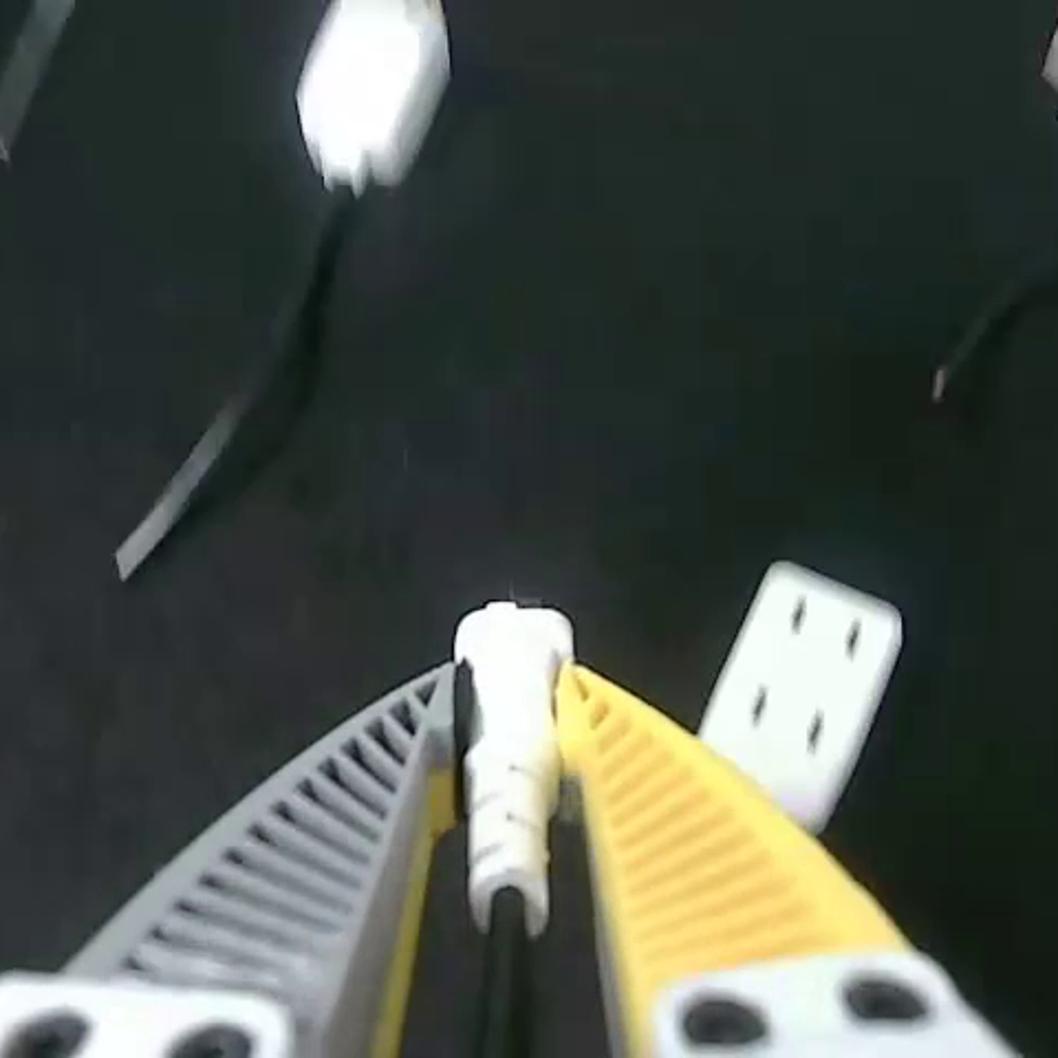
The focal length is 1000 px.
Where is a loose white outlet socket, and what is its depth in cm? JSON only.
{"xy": [805, 691], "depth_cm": 20.9}
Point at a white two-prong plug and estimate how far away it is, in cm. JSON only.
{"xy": [514, 741], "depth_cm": 11.9}
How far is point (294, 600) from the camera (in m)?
0.235
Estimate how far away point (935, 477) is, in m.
0.243
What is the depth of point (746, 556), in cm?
23.7
